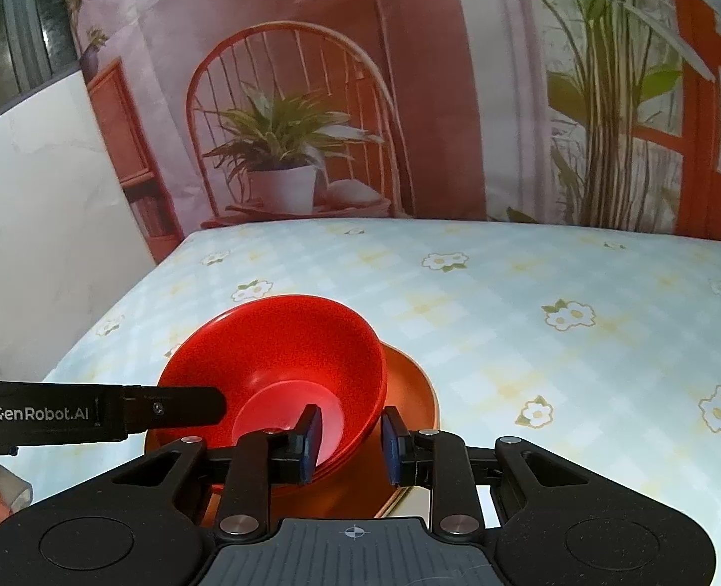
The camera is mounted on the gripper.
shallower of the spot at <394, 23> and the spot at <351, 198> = The spot at <394, 23>
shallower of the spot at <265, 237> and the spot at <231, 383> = The spot at <231, 383>
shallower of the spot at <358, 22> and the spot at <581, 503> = The spot at <581, 503>
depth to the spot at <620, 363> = 8.6 in
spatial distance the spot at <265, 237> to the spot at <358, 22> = 13.2 in
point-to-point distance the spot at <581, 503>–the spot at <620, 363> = 8.6 in
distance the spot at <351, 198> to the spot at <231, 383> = 17.9 in
